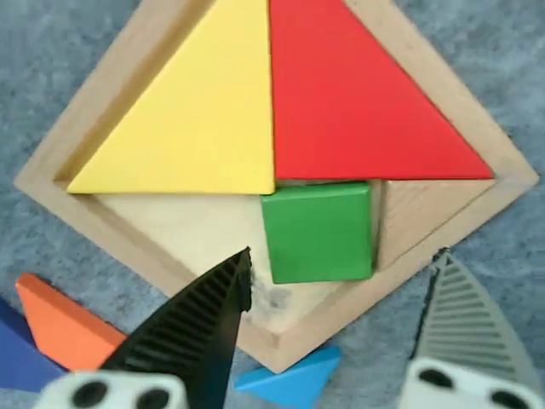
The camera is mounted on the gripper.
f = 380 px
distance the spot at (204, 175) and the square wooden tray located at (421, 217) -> 0.070 metres
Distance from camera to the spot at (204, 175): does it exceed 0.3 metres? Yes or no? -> no
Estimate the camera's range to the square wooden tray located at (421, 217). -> 0.122 metres
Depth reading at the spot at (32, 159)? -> 0.120 metres
